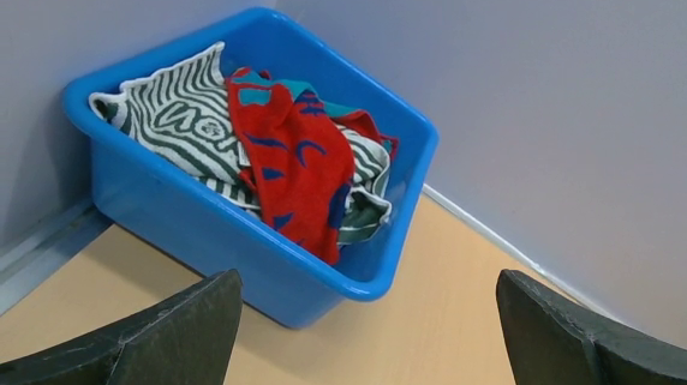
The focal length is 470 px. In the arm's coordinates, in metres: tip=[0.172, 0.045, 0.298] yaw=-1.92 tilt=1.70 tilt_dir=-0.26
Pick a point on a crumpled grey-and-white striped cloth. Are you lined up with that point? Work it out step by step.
Crumpled grey-and-white striped cloth: at (174, 127)
Spot straight below the gripper: below the picture
Offset right in the picture ≈ -0.110 m
Offset up in the picture ≈ 0.302 m
Picture right, in the arm's axes = (cos(yaw), sin(yaw)) = (cos(-1.92), sin(-1.92)) = (-0.342, -0.940)
Picture up, in the arm's axes = (-sin(yaw), cos(yaw)) = (0.940, -0.342)
Move = offset right * picture right + offset up * picture up = -0.110 * (-0.342, -0.940) + 0.302 * (0.940, -0.342) = (0.321, 0.000) m
Goal = tip + move = (0.172, 0.045) + (0.321, 0.000) = (0.493, 0.045) m
Distance to move = sqrt(0.321^2 + 0.000^2) = 0.321 m
Lined up (within 0.02 m)? 0.321 >= 0.02, so no
